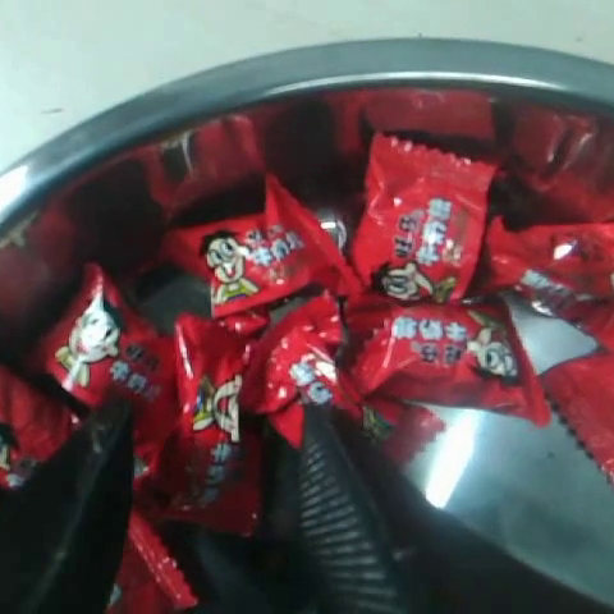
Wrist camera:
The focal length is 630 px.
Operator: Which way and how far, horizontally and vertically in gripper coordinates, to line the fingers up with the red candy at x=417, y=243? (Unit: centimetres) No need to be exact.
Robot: right: 4, up: 4
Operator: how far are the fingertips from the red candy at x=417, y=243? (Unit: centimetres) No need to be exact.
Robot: 6
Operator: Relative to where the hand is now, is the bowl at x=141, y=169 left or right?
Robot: left
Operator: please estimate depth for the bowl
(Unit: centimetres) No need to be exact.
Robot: 12
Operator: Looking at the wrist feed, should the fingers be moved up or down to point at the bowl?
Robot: up
